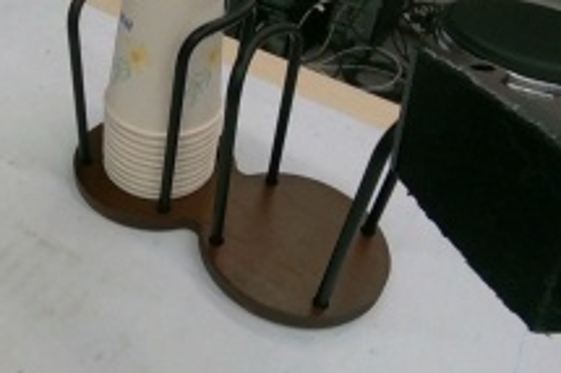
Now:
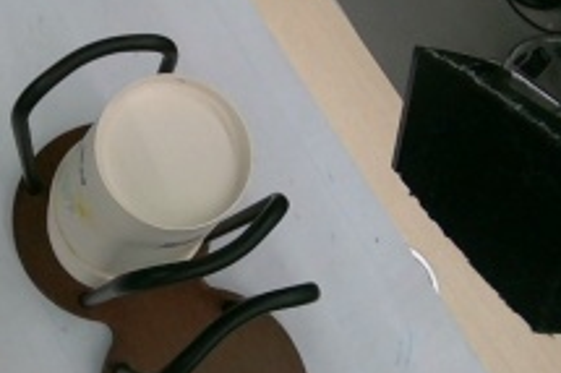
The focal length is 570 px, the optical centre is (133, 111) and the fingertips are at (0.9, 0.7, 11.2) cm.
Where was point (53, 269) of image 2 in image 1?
[128, 201]
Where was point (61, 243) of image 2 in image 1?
[124, 178]
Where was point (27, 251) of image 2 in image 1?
[102, 203]
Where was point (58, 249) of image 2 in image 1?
[124, 183]
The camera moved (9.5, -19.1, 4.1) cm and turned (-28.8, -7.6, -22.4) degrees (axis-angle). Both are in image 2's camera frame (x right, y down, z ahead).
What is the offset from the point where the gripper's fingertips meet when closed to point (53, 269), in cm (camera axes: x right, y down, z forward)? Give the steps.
Same point in image 1: (128, 201)
Lens distortion: small
Without the rotation = (128, 201) rotated by (28.8, 7.6, 22.4) degrees = (228, -81)
Disparity in y = -81 - 269 = -350 px
Pixels from centre = -81 - 111 = -192 px
Depth = (focal length * move down - pixels from centre * move ahead) / disparity = (570 * (-19.1) - (-192) * 4.1) / (-350) = (-10887 - (-787.2)) / (-350) = -10099.8 / (-350) = 28.9 cm
Right of the camera = (x - centre x) * depth / focal length = (53 - 133) * 28.9 / 570 = -4.1 cm
Down from the camera = (y - centre y) * depth / focal length = (269 - 111) * 28.9 / 570 = 8.0 cm
From the fingertips = (right, down, depth) - fingertips = (-4.1, 8.0, 28.9) - (0.9, 0.7, 11.2) = (-5.0, 7.3, 17.7) cm
Between the fingers? no
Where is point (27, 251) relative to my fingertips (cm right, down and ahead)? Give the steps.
Same point in image 1: (102, 203)
Lens distortion: small
Without the rotation = (102, 203) rotated by (28.8, 7.6, 22.4) degrees = (202, -90)
Disparity in y = -90 - 251 = -341 px
Pixels from centre = -90 - 111 = -201 px
Depth = (focal length * move down - pixels from centre * move ahead) / disparity = (570 * (-19.1) - (-201) * 4.1) / (-341) = (-10887 - (-824.1)) / (-341) = -10062.9 / (-341) = 29.5 cm
Right of the camera = (x - centre x) * depth / focal length = (27 - 133) * 29.5 / 570 = -5.5 cm
Down from the camera = (y - centre y) * depth / focal length = (251 - 111) * 29.5 / 570 = 7.2 cm
From the fingertips = (right, down, depth) - fingertips = (-5.5, 7.2, 29.5) - (0.9, 0.7, 11.2) = (-6.4, 6.5, 18.3) cm
Between the fingers? no
